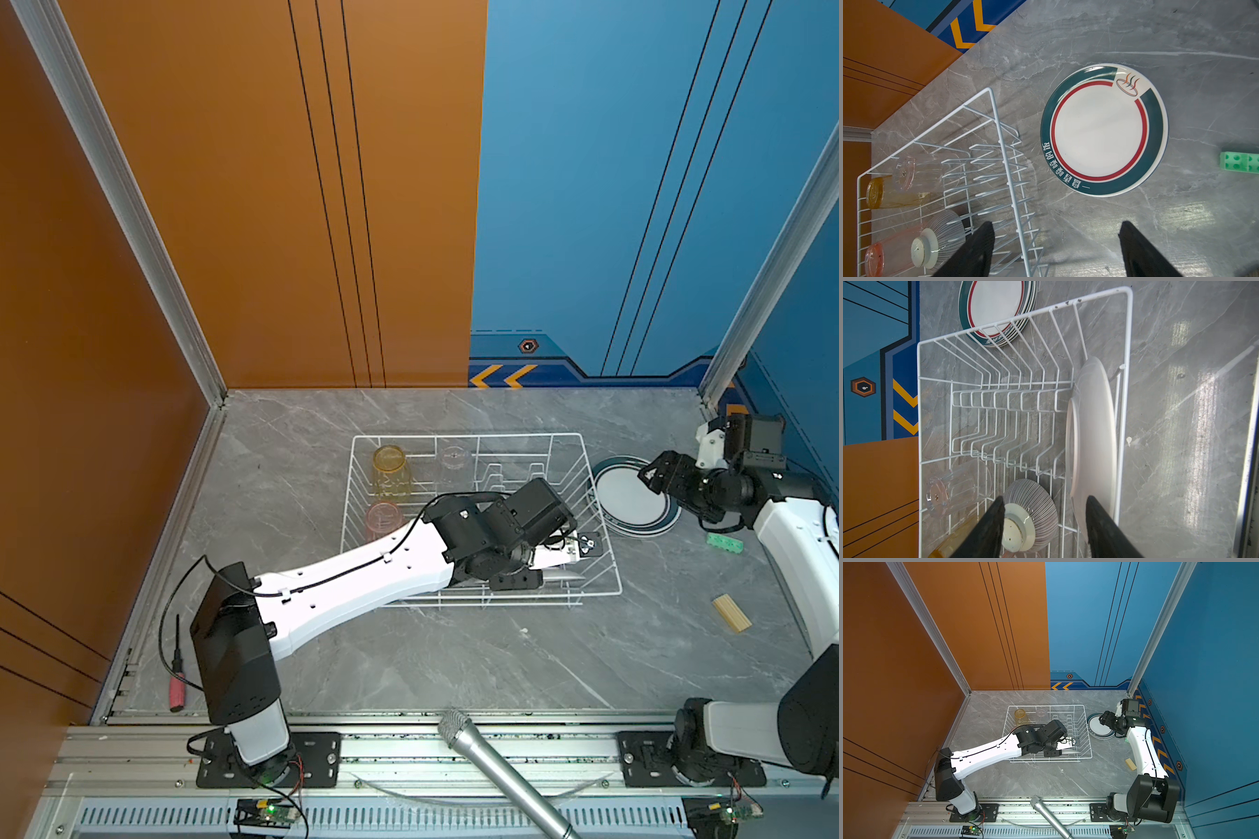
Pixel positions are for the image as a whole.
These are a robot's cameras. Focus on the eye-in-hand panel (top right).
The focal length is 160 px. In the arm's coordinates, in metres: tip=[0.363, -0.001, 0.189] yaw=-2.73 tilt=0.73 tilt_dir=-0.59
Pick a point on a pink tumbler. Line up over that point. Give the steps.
Pink tumbler: pixel (886, 257)
Where the gripper would land: (1102, 189)
Gap right in the image ≈ -0.407 m
Gap up in the image ≈ -0.139 m
Image right, in the arm's axes = (cos(yaw), sin(yaw)) = (cos(-2.73), sin(-2.73)) = (-0.916, -0.400)
Image up, in the arm's axes = (-sin(yaw), cos(yaw)) = (0.400, -0.916)
Move = gap right × image right + gap up × image up = -0.407 × (-0.916, -0.400) + (-0.139) × (0.400, -0.916) = (0.317, 0.290) m
New position = tip + move = (0.363, -0.001) + (0.317, 0.290) = (0.680, 0.289) m
Length of the move = √(0.317² + 0.290²) = 0.430 m
Already lined up (within 0.02 m)? 0.430 ≥ 0.02, so no
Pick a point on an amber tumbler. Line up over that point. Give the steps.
Amber tumbler: pixel (886, 195)
Where the gripper would land: (1102, 189)
Gap right in the image ≈ -0.439 m
Gap up in the image ≈ -0.032 m
Image right, in the arm's axes = (cos(yaw), sin(yaw)) = (cos(-2.73), sin(-2.73)) = (-0.916, -0.400)
Image up, in the arm's axes = (-sin(yaw), cos(yaw)) = (0.400, -0.916)
Move = gap right × image right + gap up × image up = -0.439 × (-0.916, -0.400) + (-0.032) × (0.400, -0.916) = (0.389, 0.205) m
New position = tip + move = (0.363, -0.001) + (0.389, 0.205) = (0.752, 0.204) m
Length of the move = √(0.389² + 0.205²) = 0.440 m
Already lined up (within 0.02 m)? 0.440 ≥ 0.02, so no
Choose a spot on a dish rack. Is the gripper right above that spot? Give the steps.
Dish rack: pixel (994, 111)
Where the gripper would land: (1102, 189)
Gap right in the image ≈ -0.121 m
Gap up in the image ≈ 0.098 m
Image right, in the arm's axes = (cos(yaw), sin(yaw)) = (cos(-2.73), sin(-2.73)) = (-0.916, -0.400)
Image up, in the arm's axes = (-sin(yaw), cos(yaw)) = (0.400, -0.916)
Move = gap right × image right + gap up × image up = -0.121 × (-0.916, -0.400) + 0.098 × (0.400, -0.916) = (0.150, -0.041) m
New position = tip + move = (0.363, -0.001) + (0.150, -0.041) = (0.513, -0.042) m
Length of the move = √(0.150² + (-0.041)²) = 0.156 m
Lined up (within 0.02 m)? 0.156 ≥ 0.02, so no
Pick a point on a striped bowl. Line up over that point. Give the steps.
Striped bowl: pixel (945, 227)
Where the gripper would land: (1102, 189)
Gap right in the image ≈ -0.308 m
Gap up in the image ≈ -0.087 m
Image right, in the arm's axes = (cos(yaw), sin(yaw)) = (cos(-2.73), sin(-2.73)) = (-0.916, -0.400)
Image up, in the arm's axes = (-sin(yaw), cos(yaw)) = (0.400, -0.916)
Move = gap right × image right + gap up × image up = -0.308 × (-0.916, -0.400) + (-0.087) × (0.400, -0.916) = (0.247, 0.203) m
New position = tip + move = (0.363, -0.001) + (0.247, 0.203) = (0.610, 0.202) m
Length of the move = √(0.247² + 0.203²) = 0.320 m
Already lined up (within 0.02 m)? 0.320 ≥ 0.02, so no
